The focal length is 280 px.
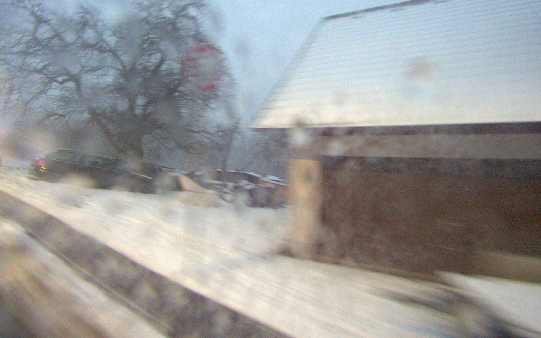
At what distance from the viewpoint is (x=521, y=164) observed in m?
4.66

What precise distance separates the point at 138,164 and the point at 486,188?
48.2 ft

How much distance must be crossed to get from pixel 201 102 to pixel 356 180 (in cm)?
362

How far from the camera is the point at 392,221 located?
5.48m

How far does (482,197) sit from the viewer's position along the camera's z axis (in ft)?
16.1

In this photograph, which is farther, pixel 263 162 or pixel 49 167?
pixel 263 162

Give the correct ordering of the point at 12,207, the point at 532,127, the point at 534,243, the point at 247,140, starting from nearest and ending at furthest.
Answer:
the point at 532,127 < the point at 534,243 < the point at 12,207 < the point at 247,140

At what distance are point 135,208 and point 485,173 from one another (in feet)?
25.9

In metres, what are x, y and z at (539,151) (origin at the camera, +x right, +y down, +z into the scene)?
(4.23, -0.39, 4.39)

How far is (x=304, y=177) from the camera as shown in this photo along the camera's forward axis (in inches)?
238

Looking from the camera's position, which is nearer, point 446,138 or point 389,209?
point 446,138

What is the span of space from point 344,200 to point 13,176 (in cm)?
1225

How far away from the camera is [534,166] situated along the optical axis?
4.62 m

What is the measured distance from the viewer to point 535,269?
3.14 m

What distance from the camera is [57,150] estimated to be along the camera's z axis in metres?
10.4

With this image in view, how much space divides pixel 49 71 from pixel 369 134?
1376 cm

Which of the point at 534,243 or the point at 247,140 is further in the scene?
the point at 247,140

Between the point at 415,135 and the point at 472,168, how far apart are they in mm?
1128

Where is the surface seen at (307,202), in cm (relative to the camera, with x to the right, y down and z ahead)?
(78, 54, 599)

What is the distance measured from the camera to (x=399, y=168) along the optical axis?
5.47m

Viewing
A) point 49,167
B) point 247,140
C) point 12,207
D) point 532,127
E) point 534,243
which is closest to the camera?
point 532,127

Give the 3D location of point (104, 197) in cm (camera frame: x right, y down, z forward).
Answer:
(-509, 61, 843)

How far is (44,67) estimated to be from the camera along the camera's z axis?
11481 mm
